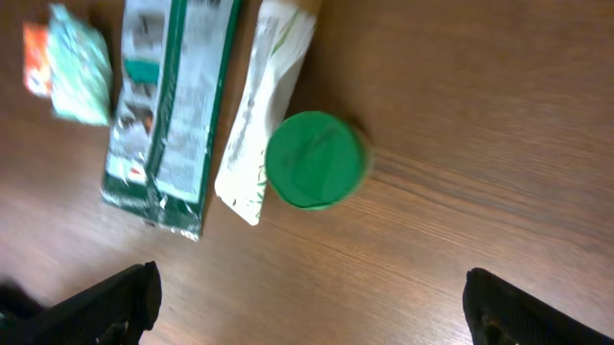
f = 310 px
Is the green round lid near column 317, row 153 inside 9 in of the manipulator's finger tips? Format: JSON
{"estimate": true}
